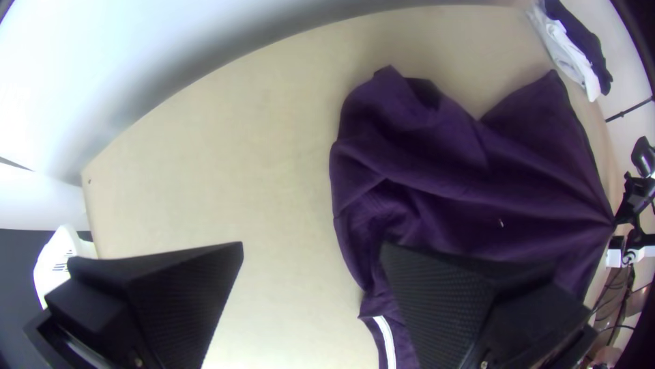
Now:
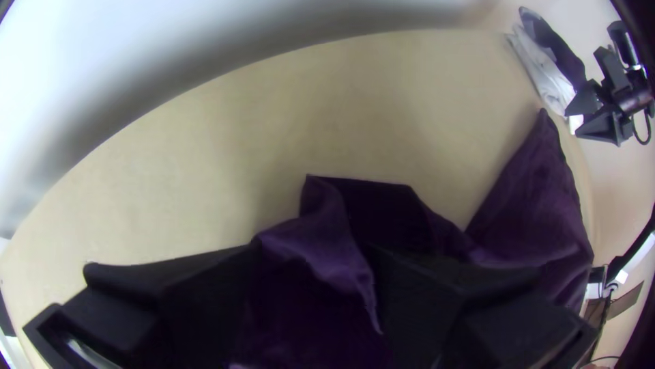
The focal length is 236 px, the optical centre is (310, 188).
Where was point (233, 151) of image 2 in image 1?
[332, 62]
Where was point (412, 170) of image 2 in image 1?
[435, 82]
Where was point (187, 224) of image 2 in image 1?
[305, 96]
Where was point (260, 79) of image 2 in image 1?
[343, 29]
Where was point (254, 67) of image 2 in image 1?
[339, 23]
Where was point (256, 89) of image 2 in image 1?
[342, 34]
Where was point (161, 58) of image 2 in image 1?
[251, 21]
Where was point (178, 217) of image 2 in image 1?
[299, 92]
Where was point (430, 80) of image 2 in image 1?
[449, 36]
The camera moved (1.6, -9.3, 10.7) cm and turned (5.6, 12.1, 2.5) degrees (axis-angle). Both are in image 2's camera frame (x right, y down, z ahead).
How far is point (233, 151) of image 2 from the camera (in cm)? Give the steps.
In image 1: (332, 62)
Lens distortion: too large to triangulate
Depth by eye ≈ 14.1 cm
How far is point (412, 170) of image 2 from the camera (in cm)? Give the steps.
In image 1: (435, 82)
Lens distortion: too large to triangulate
Depth by eye ≈ 16.1 cm
